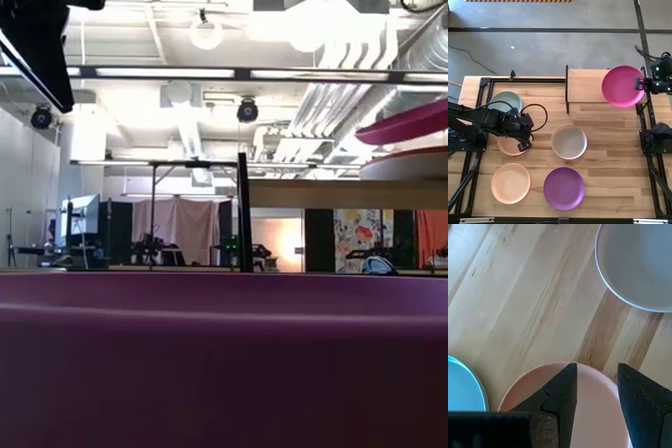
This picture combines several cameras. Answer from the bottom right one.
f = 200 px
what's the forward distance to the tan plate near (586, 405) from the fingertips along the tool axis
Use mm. 132 mm
